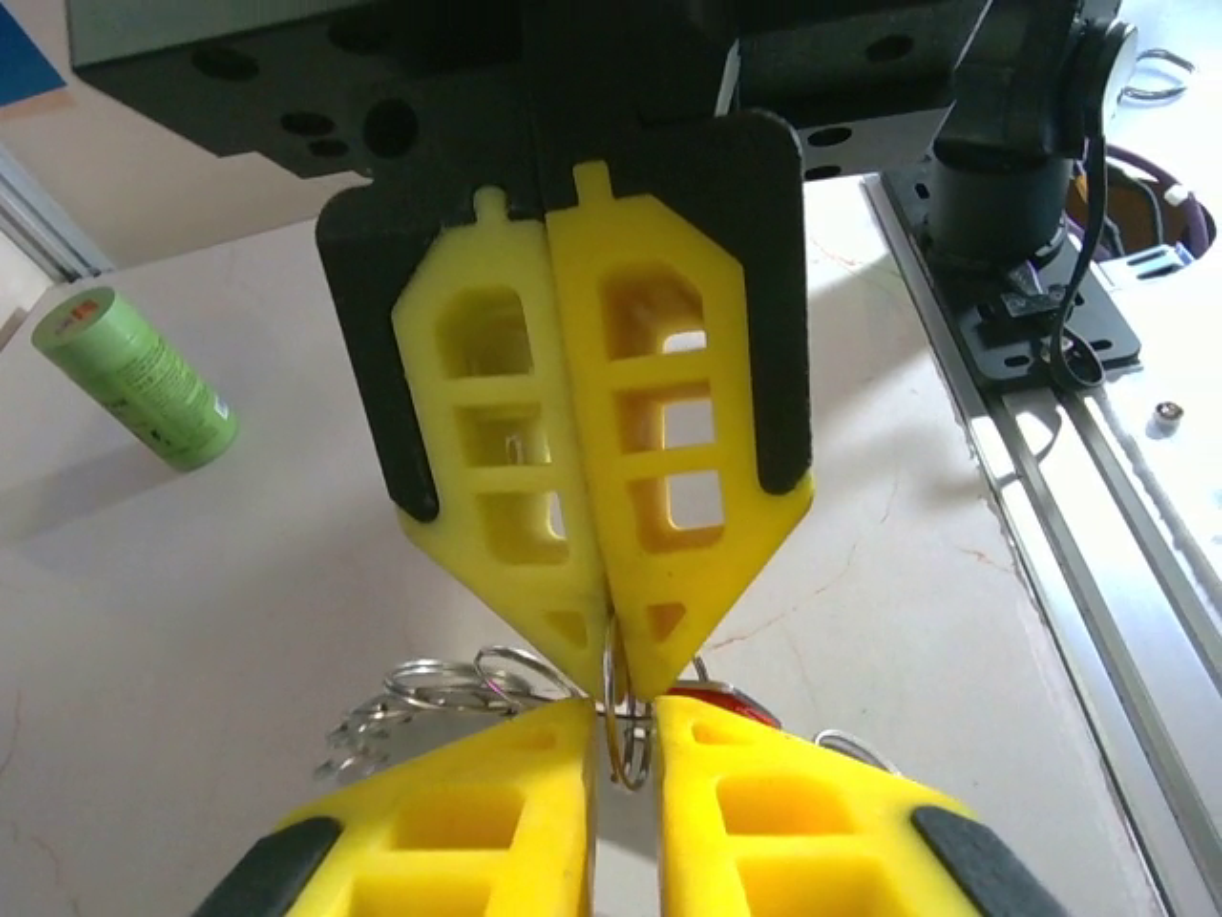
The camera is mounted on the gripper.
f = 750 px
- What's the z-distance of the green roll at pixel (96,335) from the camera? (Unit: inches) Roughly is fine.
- 15 in.
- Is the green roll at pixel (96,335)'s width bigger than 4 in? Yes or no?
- No.
